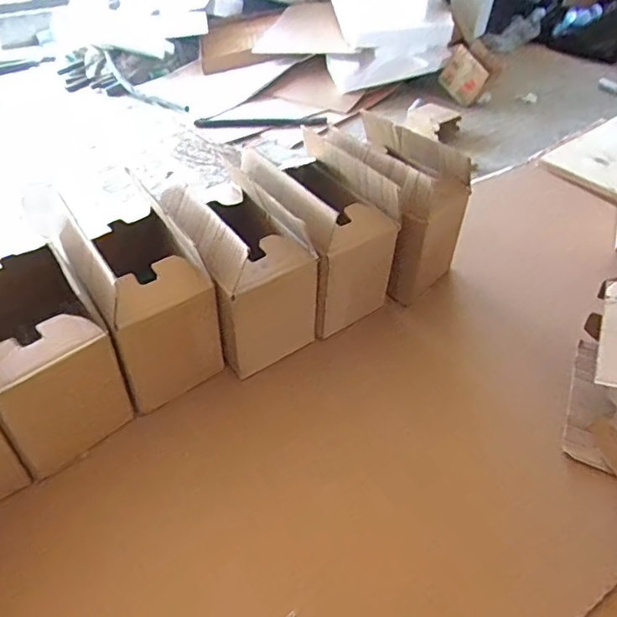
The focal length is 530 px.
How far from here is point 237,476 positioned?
748mm

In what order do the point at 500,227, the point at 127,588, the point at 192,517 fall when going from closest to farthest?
the point at 127,588 < the point at 192,517 < the point at 500,227

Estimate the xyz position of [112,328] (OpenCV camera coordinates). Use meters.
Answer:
(-0.218, 0.022, 0.591)

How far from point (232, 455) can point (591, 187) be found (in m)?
0.97

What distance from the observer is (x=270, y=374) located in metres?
0.77

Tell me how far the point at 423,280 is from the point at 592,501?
0.38 metres

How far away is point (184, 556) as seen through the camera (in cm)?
68.8

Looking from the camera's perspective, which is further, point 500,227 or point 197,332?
point 500,227

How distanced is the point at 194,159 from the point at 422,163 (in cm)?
197.6

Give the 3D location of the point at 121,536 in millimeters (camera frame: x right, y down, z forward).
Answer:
(-232, 283, 657)

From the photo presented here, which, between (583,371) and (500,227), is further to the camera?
(500,227)

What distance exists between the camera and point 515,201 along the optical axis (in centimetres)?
137.7

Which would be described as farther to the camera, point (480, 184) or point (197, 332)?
point (480, 184)

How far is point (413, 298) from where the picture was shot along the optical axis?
849 mm

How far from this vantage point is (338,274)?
0.88m

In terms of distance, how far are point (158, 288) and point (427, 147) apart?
481mm

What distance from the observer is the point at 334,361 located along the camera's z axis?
0.78m

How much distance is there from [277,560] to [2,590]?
0.33m

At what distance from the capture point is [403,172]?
0.74 meters

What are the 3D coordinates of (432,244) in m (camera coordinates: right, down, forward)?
(0.190, -0.098, 0.814)

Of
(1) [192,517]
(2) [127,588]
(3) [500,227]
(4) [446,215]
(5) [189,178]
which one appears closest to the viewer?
(2) [127,588]

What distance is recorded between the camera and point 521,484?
2.339ft

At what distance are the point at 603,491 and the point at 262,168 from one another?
61.1cm
